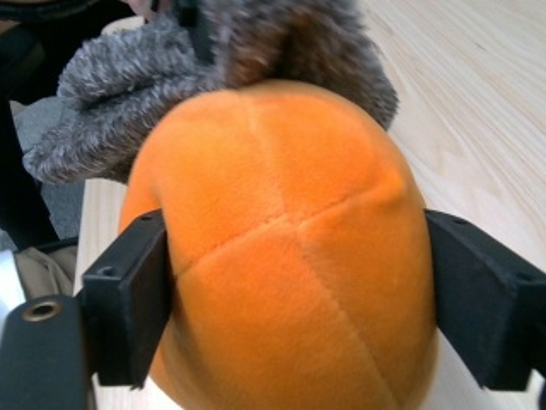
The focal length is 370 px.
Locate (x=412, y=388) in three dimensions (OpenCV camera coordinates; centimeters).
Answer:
(3.0, 3.9, 8.0)

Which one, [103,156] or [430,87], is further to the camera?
[430,87]

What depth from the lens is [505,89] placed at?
0.950 feet

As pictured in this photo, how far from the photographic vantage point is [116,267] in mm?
68

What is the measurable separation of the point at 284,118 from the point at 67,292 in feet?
0.931

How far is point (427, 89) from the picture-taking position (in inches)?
11.77

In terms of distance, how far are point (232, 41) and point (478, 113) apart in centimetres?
23.6

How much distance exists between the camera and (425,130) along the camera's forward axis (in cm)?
26.9

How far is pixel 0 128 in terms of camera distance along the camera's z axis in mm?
374

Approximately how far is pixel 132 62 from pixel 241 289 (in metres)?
0.089

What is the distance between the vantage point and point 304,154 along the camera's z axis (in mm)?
79

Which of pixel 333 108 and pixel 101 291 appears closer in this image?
pixel 101 291

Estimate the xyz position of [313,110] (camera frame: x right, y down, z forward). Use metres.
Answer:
(0.009, -0.022, 0.086)

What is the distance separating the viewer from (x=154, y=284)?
0.076 m

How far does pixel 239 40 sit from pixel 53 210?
50.62 inches

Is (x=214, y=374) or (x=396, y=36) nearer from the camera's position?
(x=214, y=374)

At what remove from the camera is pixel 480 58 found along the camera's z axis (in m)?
0.319
